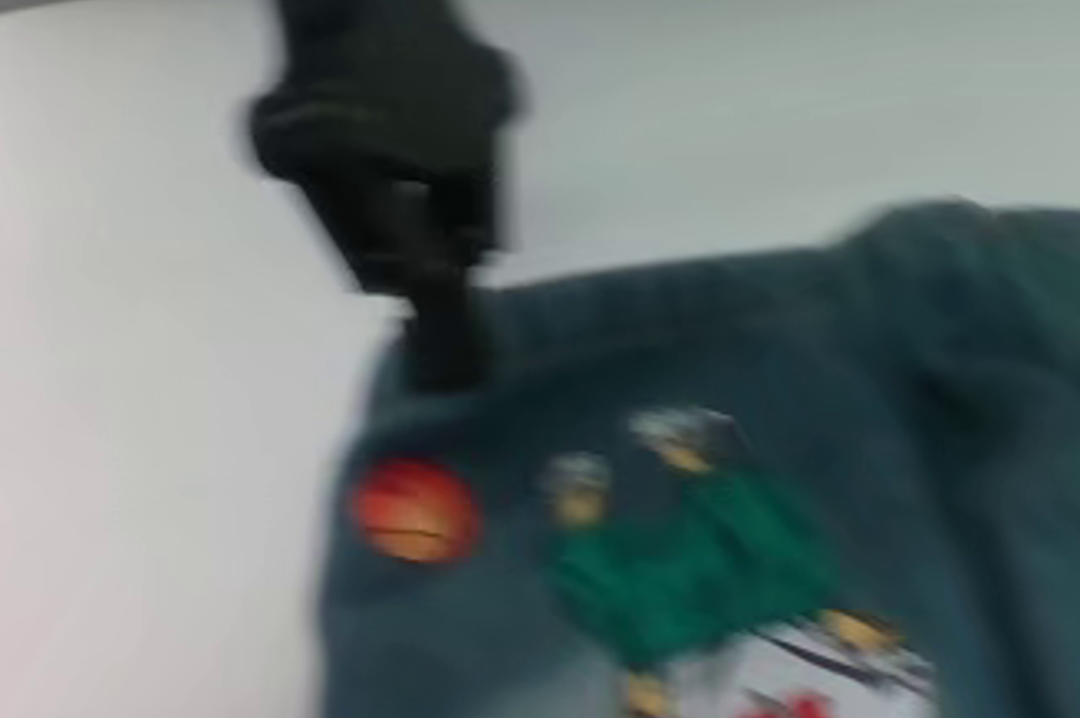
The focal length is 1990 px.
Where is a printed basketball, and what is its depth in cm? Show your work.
Pixel: (413, 515)
Edges: (350, 510), (479, 510)
Size in pixels = 479 − 350 = 129 px
Actual size ≈ 2.7 cm
Distance = focal length × actual size ÷ size in pixels = 1990 × 2.7 ÷ 129 = 41.7 cm
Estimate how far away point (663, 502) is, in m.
0.431
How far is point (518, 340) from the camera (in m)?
0.477
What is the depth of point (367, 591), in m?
0.406
